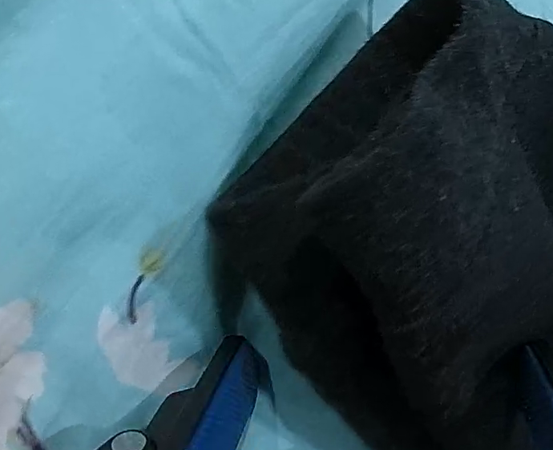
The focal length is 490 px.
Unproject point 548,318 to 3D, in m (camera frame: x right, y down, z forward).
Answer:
(0.062, 0.022, 0.100)

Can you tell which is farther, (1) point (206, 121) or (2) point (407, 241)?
(1) point (206, 121)

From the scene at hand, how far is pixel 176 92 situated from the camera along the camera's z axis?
0.401ft

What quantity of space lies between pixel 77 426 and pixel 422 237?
0.085 m

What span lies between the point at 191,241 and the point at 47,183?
3.8cm

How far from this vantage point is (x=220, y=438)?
0.092m

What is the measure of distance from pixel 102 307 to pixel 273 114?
0.066m

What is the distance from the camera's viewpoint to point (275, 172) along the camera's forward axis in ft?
0.384

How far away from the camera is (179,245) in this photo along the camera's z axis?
114 millimetres

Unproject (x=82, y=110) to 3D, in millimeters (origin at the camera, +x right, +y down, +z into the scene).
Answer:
(-49, -28, 115)

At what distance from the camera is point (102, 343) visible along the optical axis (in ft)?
0.342

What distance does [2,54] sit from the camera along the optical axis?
0.110 metres

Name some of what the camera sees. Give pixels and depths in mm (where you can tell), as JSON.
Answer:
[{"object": "turquoise floral bedsheet", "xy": [36, 39], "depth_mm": 114}, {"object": "dark fleece pants", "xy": [477, 176]}]

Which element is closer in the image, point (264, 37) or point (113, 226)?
point (113, 226)

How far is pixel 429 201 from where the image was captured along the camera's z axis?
91mm

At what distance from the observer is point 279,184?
11.3 centimetres

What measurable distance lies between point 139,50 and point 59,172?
0.125 ft
